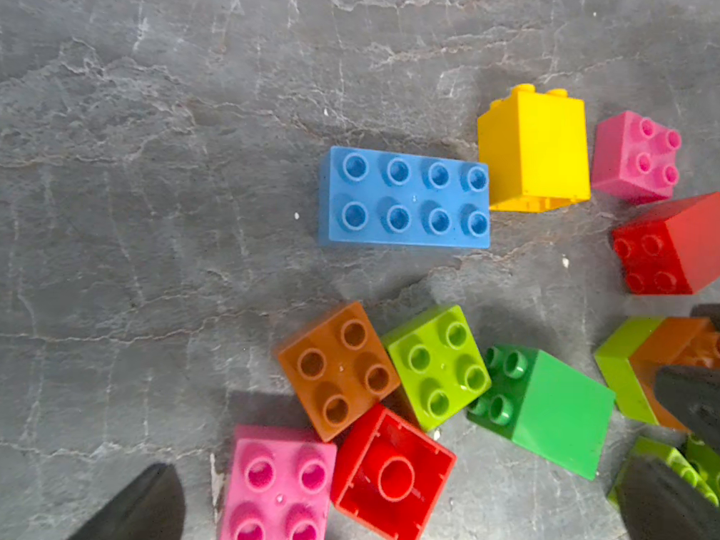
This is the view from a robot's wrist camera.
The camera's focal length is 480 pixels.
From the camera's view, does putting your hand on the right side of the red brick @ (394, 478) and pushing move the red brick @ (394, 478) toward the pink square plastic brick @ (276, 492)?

yes

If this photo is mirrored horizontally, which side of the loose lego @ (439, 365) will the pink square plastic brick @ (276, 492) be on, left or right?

right

